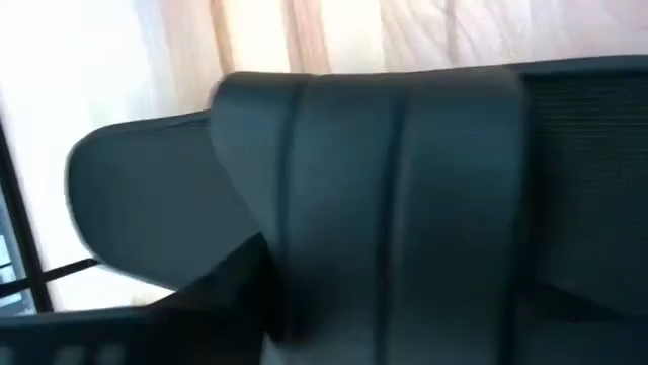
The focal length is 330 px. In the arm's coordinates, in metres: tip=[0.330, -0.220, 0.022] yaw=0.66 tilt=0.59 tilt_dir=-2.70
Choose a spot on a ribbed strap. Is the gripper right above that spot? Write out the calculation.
Ribbed strap: pixel (394, 193)
Where the gripper would land: (357, 243)
Offset right in the image ≈ 0.021 m
Offset up in the image ≈ 0.025 m
Image right, in the arm's axes = (cos(yaw), sin(yaw)) = (cos(0.66), sin(0.66)) = (0.790, 0.613)
Image up, in the arm's axes = (-sin(yaw), cos(yaw)) = (-0.613, 0.790)
Move = offset right × image right + offset up × image up = 0.021 × (0.790, 0.613) + 0.025 × (-0.613, 0.790) = (0.001, 0.033) m
Target = tip + move = (0.330, -0.220) + (0.001, 0.033) = (0.331, -0.187) m
Distance to move = √(0.001² + 0.033²) = 0.033 m
Lined up (within 0.02 m)? 0.033 ≥ 0.02, so no
